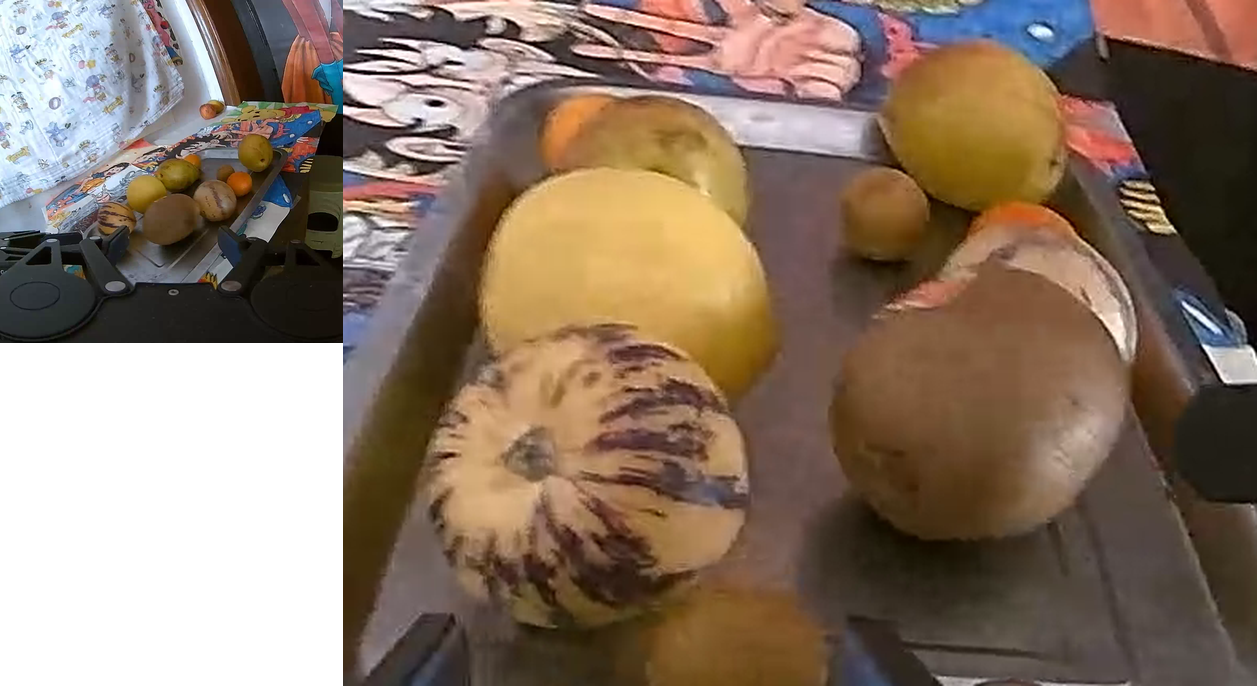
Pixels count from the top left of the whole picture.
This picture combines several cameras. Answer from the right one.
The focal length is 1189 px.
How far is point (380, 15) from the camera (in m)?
0.502
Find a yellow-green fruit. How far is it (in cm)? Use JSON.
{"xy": [975, 127], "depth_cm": 34.1}
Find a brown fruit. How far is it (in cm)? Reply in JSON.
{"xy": [975, 413], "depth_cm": 21.2}
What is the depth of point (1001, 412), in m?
0.211
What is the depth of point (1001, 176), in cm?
34.4
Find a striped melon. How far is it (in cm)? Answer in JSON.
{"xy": [584, 477], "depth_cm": 17.8}
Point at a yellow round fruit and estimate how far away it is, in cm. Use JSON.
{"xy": [627, 287], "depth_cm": 22.8}
